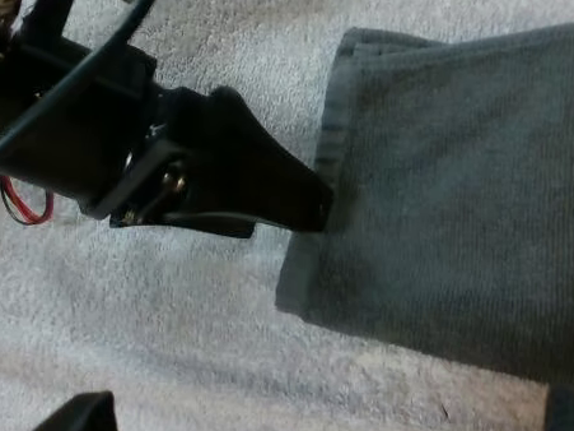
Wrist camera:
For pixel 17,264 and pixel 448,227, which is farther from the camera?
Pixel 17,264
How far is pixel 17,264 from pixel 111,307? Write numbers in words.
Six centimetres
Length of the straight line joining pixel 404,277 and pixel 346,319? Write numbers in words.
Three centimetres
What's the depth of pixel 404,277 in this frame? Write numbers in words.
Thirty-four centimetres
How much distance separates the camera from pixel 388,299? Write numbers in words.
Thirty-four centimetres
